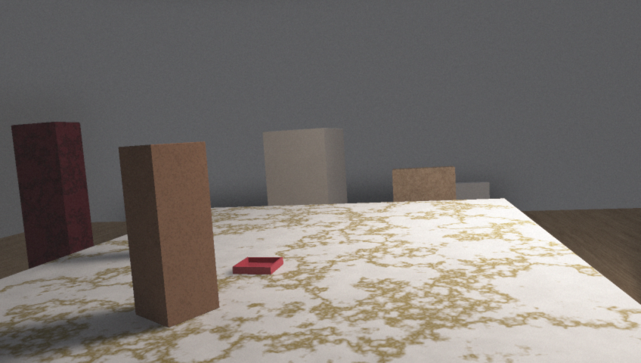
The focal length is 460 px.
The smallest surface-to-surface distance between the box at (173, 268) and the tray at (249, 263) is 12 cm.
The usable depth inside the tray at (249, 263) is 1 cm.
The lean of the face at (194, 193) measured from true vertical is 0 degrees.
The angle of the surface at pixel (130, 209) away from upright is 0 degrees.
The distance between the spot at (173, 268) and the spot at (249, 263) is 29 cm.
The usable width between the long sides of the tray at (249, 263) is 6 cm.
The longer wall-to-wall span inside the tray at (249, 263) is 7 cm.
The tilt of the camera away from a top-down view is 85 degrees.
